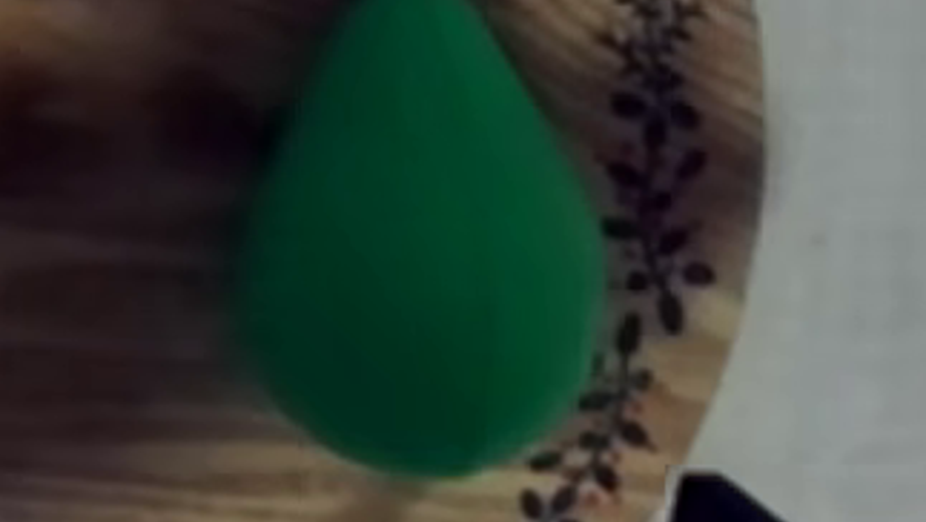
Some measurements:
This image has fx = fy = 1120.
The pear width?
Options: 2.6 centimetres | 27.8 centimetres | 5.8 centimetres | 12.7 centimetres
Answer: 5.8 centimetres
